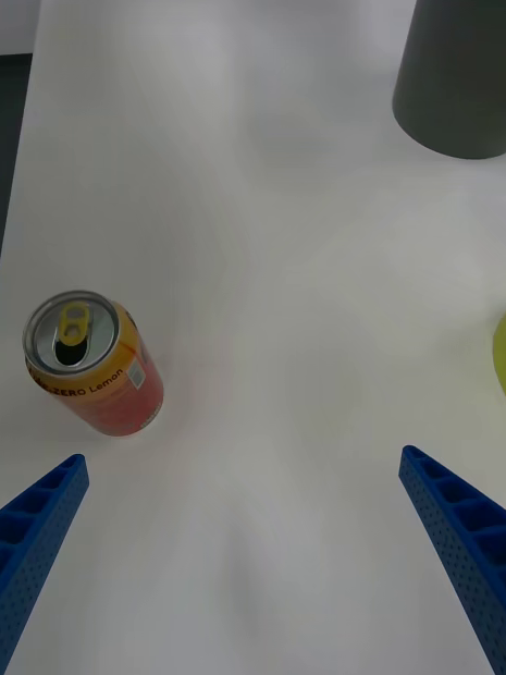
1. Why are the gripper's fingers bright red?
They aren't red; they're blue.
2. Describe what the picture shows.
A gripper with two blue fingers is over a white surface with an opened drink can on the left, a dark gray object at the top right and part of a yellow-green object at the right edge.
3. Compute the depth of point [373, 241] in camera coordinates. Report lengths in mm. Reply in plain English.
The camera sees point [373, 241] at a depth of 430 millimetres.
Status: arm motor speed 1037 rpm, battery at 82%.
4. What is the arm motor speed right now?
The arm motor speed is 1037 rpm.
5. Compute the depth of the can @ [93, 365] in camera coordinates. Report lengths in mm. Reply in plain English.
The distance between the lens and the can @ [93, 365] is 231 millimetres.
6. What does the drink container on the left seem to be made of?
Metal, probably aluminum
